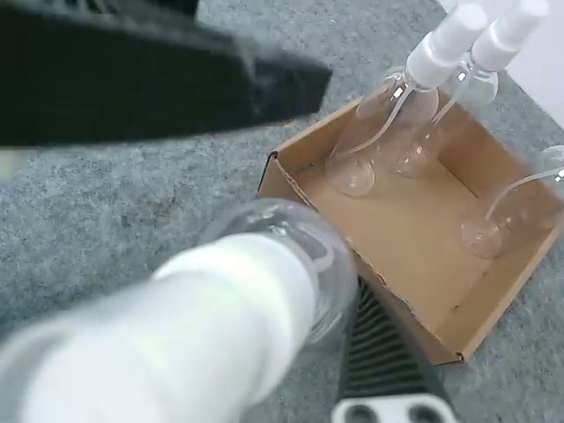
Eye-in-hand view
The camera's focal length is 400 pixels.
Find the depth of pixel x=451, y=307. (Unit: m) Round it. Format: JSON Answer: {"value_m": 0.29}
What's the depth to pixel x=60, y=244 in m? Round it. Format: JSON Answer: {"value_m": 0.24}
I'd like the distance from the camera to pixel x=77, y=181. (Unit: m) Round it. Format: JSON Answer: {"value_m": 0.26}
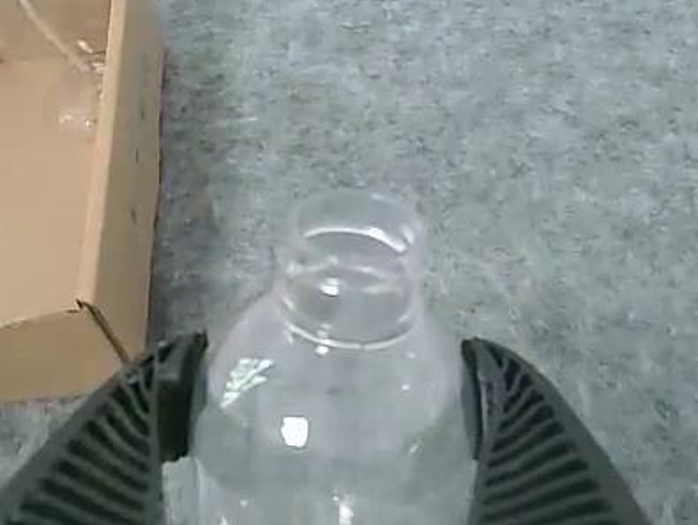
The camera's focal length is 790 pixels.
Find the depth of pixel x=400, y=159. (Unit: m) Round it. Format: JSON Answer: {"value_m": 0.30}
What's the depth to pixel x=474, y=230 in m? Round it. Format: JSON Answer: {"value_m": 0.28}
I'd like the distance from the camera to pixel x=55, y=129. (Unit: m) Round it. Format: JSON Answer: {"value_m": 0.32}
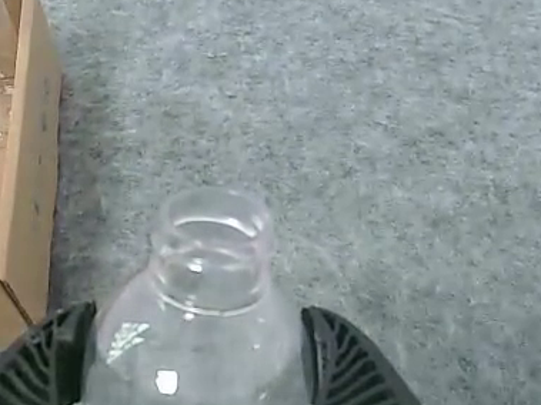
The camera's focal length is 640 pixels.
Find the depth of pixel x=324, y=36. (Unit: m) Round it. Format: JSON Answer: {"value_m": 0.35}
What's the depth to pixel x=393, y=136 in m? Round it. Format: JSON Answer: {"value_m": 0.31}
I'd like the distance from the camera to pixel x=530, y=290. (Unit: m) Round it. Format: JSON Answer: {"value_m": 0.27}
